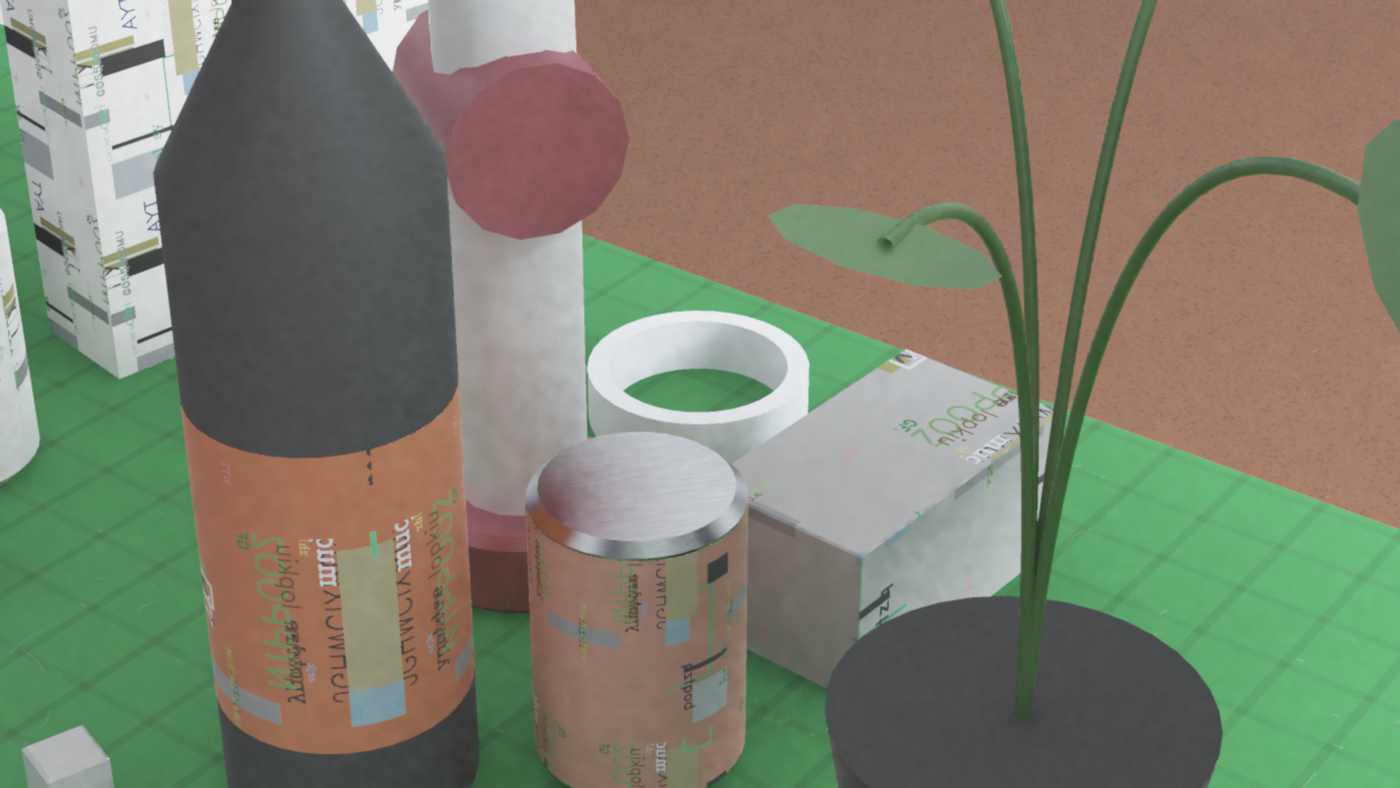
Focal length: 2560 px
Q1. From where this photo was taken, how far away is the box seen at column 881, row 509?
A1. 91.4 cm

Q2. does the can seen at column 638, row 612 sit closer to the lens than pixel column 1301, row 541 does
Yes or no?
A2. Yes

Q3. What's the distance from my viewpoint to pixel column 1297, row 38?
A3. 306.2 cm

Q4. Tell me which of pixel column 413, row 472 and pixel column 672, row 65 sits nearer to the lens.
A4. Pixel column 413, row 472

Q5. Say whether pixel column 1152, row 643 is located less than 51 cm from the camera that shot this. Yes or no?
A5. No

